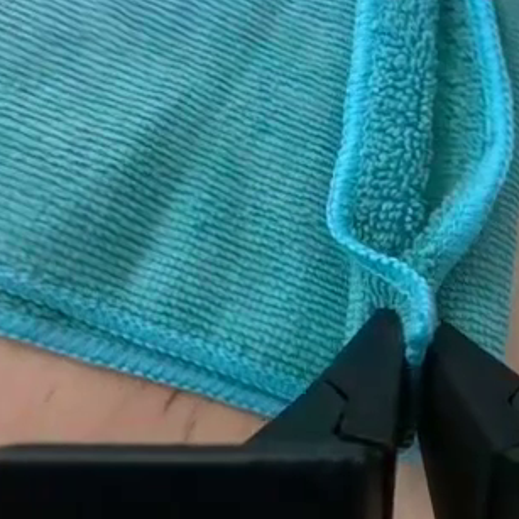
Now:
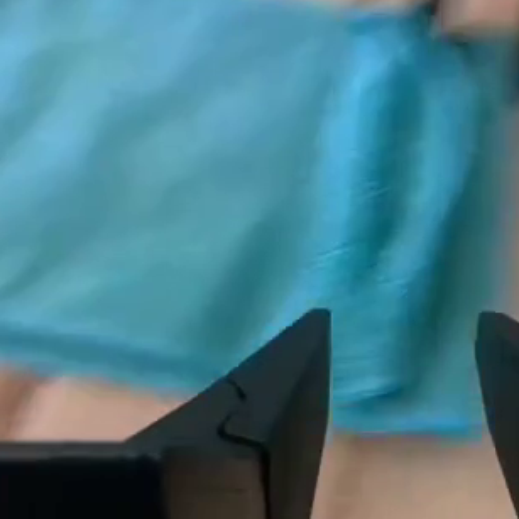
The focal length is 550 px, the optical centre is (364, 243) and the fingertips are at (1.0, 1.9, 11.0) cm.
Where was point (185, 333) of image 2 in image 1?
[24, 251]
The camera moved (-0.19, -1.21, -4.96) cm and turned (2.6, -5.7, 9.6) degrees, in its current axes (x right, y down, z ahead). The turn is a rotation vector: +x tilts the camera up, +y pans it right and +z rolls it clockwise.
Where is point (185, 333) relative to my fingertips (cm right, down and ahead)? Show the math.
In image 1: (24, 251)
Lens distortion: small
Without the rotation = (24, 251) rotated by (-2.6, 5.7, -9.6) degrees = (102, 324)
Disparity in x = 102 - 185 = -83 px
Pixels from centre = 102 - 364 = -262 px
Depth = (focal length * move right - pixels from centre * move ahead) / disparity = (550 * (-0.19) - (-262) * (-4.96)) / (-83) = (-104.5 - 1299.52) / (-83) = -1404.02 / (-83) = 16.9 cm
Right of the camera = (x - centre x) * depth / focal length = (185 - 364) * 16.9 / 550 = -5.5 cm
Down from the camera = (y - centre y) * depth / focal length = (333 - 243) * 16.9 / 550 = 2.8 cm
Offset = (right, down, depth) - fingertips = (-5.5, 2.8, 16.9) - (1.0, 1.9, 11.0) = (-6.5, 0.9, 5.9) cm
Between the fingers? no
